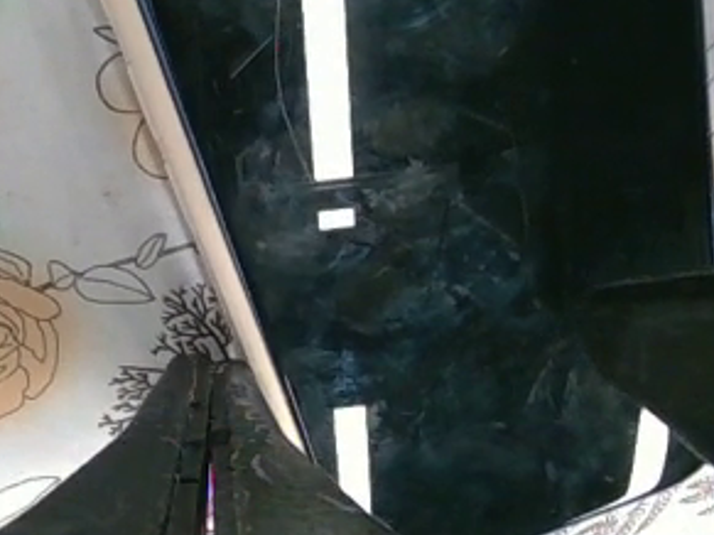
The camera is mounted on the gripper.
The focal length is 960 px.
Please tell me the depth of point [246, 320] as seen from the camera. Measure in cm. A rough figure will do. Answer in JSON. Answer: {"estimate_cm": 13}
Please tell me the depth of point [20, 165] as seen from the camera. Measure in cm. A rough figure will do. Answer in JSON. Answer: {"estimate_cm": 12}
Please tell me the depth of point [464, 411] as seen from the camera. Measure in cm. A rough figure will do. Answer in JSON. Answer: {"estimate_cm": 15}
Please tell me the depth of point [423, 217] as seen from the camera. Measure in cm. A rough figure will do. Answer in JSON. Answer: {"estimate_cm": 13}
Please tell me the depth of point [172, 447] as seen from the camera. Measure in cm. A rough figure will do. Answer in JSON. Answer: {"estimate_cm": 10}
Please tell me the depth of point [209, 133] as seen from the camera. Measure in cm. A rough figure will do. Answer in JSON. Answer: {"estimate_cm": 12}
